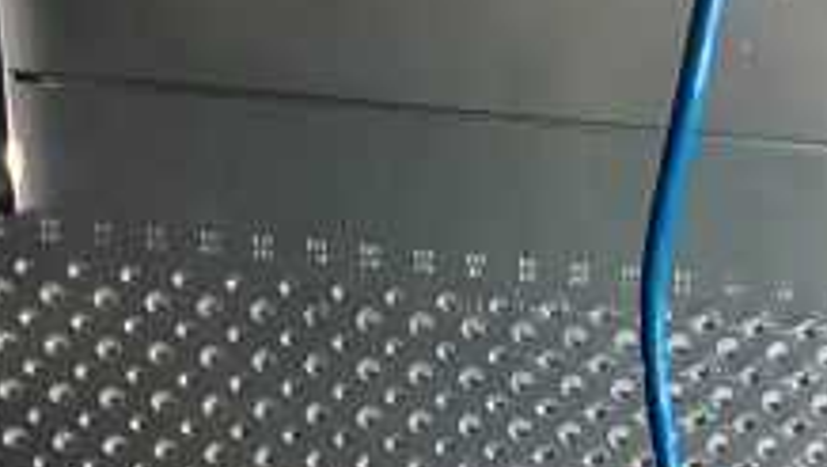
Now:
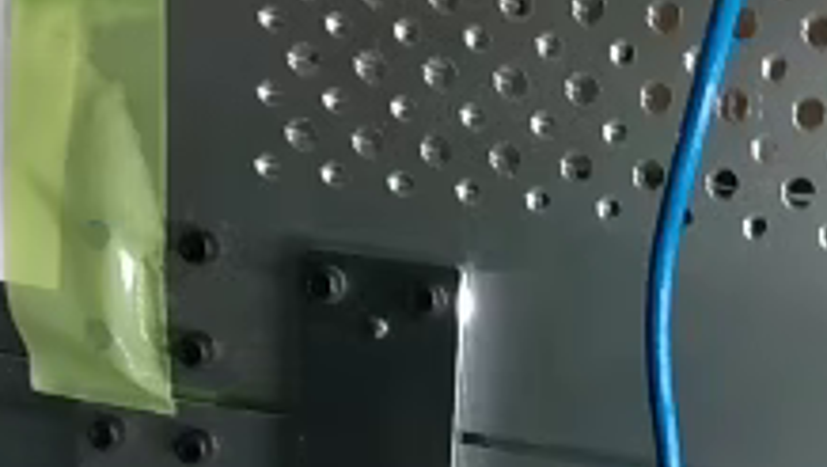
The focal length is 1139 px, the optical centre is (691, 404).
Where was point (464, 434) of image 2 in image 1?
[17, 73]
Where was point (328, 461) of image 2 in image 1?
out of view
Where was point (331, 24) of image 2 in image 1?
out of view
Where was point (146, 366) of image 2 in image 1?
out of view
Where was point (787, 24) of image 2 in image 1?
out of view
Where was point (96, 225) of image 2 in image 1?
out of view
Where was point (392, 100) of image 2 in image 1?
out of view
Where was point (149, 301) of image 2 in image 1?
out of view
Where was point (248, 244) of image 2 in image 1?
out of view
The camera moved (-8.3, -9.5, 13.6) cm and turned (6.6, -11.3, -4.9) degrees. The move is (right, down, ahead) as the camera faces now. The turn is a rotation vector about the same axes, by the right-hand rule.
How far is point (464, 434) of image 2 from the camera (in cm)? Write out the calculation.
Match in image 1: (17, 73)
Lens distortion: small
Without the rotation = (17, 73) rotated by (-6.6, 11.3, 4.9) degrees = (326, 192)
Disparity in y = 192 − 434 = -242 px
Pixels from centre = 192 − 404 = -212 px
Depth = (focal length × move down − pixels from centre × move ahead) / disparity = (1139 × (-9.5) − (-212) × 13.6) / (-242) = (-10820.5 − (-2883.2)) / (-242) = -7937.3 / (-242) = 32.8 cm
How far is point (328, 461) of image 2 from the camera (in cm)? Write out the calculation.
Match in image 1: out of view, so can't triangulate
Depth ≈ 33.2 cm
